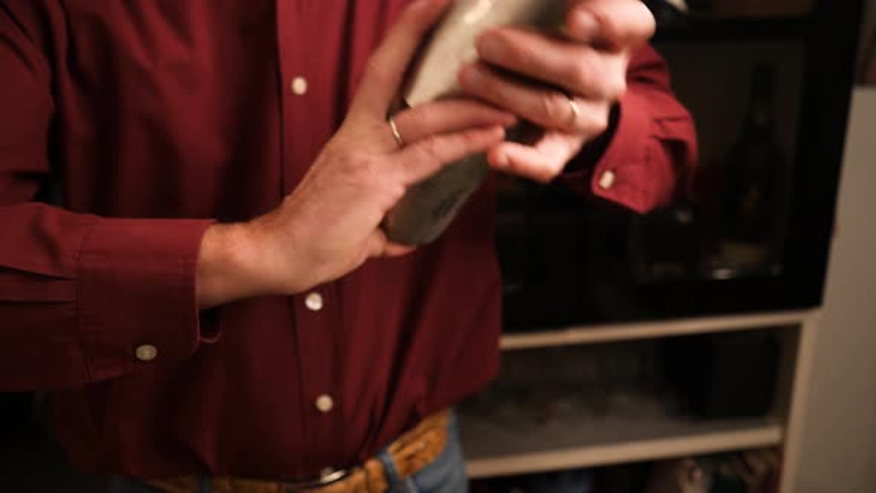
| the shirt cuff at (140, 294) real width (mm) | 108 |
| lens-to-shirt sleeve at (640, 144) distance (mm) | 918 |
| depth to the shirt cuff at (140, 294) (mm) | 786 |
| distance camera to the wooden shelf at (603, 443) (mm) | 1380 |
